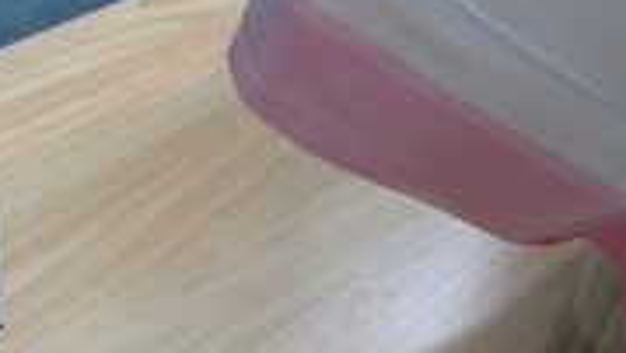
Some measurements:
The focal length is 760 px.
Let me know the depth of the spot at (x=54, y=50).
Close to 330mm.
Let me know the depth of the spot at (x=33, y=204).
Close to 277mm.
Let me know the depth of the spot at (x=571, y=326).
Close to 249mm.
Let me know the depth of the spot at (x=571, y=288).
Close to 258mm.
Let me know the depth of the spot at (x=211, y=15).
Close to 346mm.
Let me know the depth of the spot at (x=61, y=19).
Close to 1270mm.
